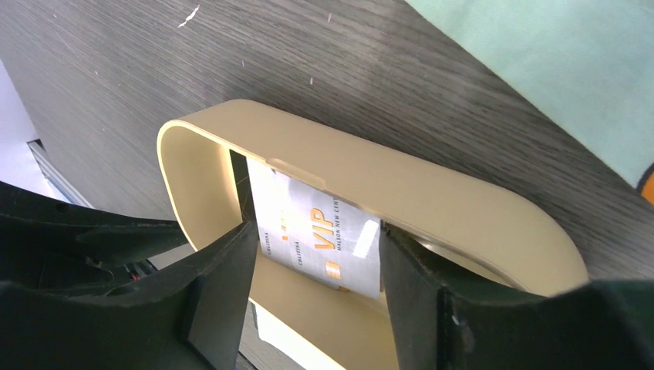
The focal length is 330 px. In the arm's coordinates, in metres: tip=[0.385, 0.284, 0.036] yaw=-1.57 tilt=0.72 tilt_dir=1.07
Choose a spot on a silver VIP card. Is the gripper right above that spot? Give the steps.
Silver VIP card: at (318, 234)
Going straight down, the gripper lands at: (330, 217)
Gap right in the image: about -0.007 m
Gap up in the image: about -0.014 m
Image right, in the arm's axes = (cos(yaw), sin(yaw)) = (cos(-1.57), sin(-1.57)) = (0.001, -1.000)
Image up, in the arm's axes = (-sin(yaw), cos(yaw)) = (1.000, 0.001)
Move = gap right * image right + gap up * image up = -0.007 * (0.001, -1.000) + (-0.014) * (1.000, 0.001) = (-0.014, 0.007) m
Target = tip + move = (0.385, 0.284) + (-0.014, 0.007) = (0.371, 0.291) m
Distance to move = sqrt((-0.014)^2 + 0.007^2) = 0.016 m
Lined up (within 0.02 m)? 0.016 < 0.02, so yes
